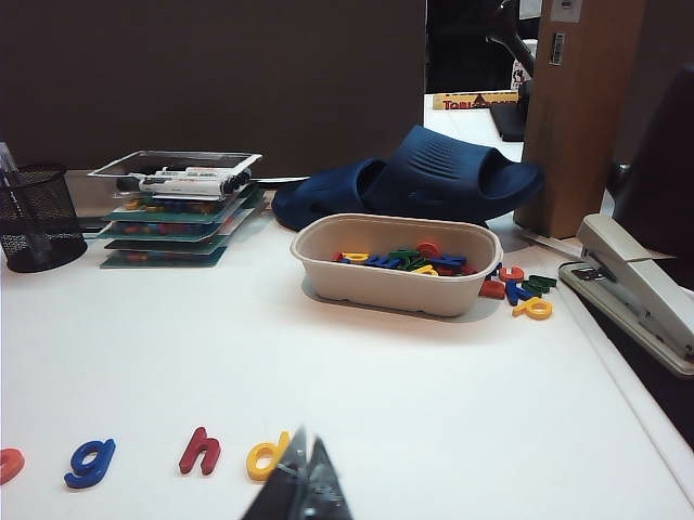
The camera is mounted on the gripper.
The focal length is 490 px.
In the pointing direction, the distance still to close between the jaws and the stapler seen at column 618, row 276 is 28.3 centimetres.
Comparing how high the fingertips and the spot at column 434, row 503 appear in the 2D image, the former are higher.
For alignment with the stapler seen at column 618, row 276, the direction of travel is right.
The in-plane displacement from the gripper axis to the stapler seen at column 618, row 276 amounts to 22.2 centimetres right and 14.5 centimetres down.
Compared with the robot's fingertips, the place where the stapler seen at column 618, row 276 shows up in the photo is higher.
